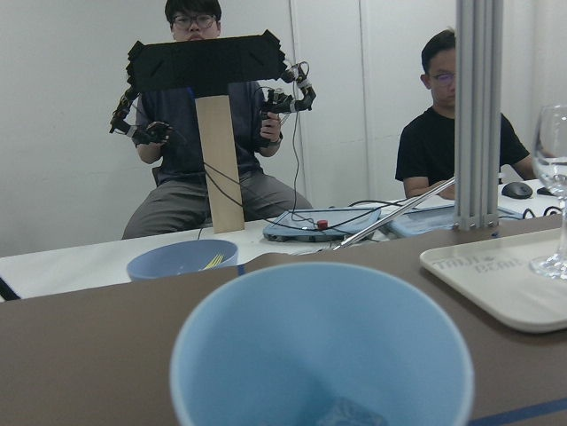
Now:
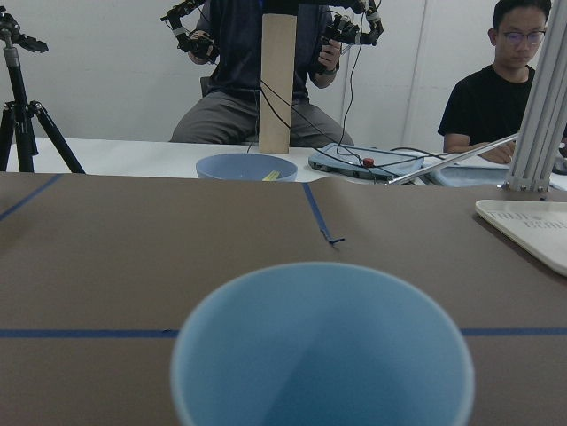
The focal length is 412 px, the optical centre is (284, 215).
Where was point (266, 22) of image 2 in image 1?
[199, 106]
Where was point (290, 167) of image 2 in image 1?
[232, 248]
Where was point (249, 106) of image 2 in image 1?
[202, 189]
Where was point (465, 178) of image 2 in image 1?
[423, 223]
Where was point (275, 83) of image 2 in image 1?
[218, 164]
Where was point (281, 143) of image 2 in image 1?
[235, 220]
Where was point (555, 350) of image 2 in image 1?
out of view
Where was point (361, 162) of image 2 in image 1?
[315, 226]
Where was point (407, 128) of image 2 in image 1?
[371, 178]
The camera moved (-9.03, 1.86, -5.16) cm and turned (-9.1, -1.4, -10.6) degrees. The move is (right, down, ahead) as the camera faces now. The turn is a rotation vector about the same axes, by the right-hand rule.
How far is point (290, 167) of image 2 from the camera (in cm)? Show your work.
Same point in image 1: (232, 248)
Lens distortion: small
With the camera's turn undone = (232, 248) rotated by (9.1, 1.4, 10.6) degrees = (243, 174)
Shift in x = 243 - 290 = -47 px
Pixels from centre = 243 - 284 = -41 px
Depth = (focal length · move right - pixels from centre · move ahead) / shift = (412 · (-9.03) - (-41) · (-5.16)) / (-47) = (-3720.36 - 211.56) / (-47) = -3931.92 / (-47) = 83.7 cm
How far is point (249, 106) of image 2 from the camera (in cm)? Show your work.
Same point in image 1: (202, 189)
Lens distortion: small
With the camera's turn undone = (202, 189) rotated by (9.1, 1.4, 10.6) degrees = (223, 108)
Shift in x = 223 - 249 = -26 px
Pixels from centre = 223 - 284 = -61 px
Depth = (focal length · move right - pixels from centre · move ahead) / shift = (412 · (-9.03) - (-61) · (-5.16)) / (-26) = (-3720.36 - 314.76) / (-26) = -4035.12 / (-26) = 155.2 cm
